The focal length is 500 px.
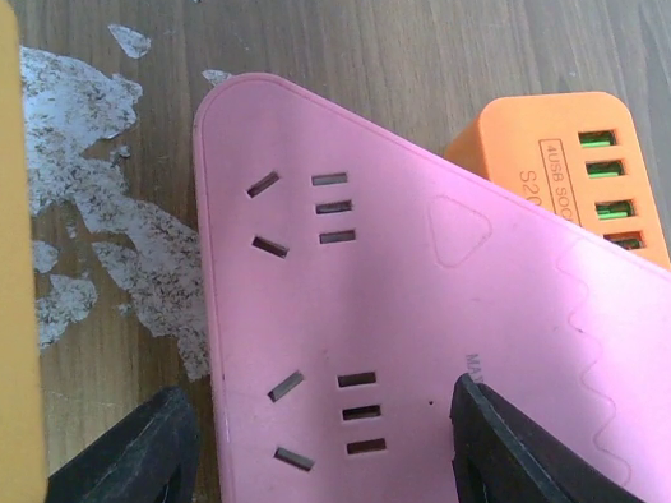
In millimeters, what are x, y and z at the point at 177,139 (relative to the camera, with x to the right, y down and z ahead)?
(-43, -30, 133)

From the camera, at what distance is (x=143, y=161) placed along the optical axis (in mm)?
128

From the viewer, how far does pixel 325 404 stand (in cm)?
9.9

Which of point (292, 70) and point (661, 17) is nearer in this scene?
point (292, 70)

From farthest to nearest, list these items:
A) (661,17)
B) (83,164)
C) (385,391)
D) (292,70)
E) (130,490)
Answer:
(661,17) > (292,70) > (83,164) > (385,391) > (130,490)

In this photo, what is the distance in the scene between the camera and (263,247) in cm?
10.3

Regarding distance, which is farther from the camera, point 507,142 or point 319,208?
point 507,142

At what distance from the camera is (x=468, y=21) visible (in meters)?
0.20

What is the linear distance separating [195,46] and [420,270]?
9.4cm

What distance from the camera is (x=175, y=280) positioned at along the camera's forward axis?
0.411 ft

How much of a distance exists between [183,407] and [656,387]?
0.09 meters

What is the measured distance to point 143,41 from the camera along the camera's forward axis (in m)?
0.14

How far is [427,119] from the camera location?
175 mm

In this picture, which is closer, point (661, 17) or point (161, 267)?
point (161, 267)

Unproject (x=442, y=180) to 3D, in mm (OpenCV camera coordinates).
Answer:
(23, -15, 108)

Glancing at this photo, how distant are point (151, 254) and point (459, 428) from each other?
82 mm

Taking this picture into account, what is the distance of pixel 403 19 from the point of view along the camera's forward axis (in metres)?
0.18

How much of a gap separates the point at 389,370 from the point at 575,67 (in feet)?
0.61

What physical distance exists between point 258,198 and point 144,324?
0.04 m

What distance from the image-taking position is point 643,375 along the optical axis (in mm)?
102

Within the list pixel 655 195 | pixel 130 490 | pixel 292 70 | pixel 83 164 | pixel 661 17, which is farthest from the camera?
pixel 661 17

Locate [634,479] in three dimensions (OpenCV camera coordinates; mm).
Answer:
(58, 44, 97)

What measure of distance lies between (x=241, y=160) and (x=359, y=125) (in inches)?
1.04
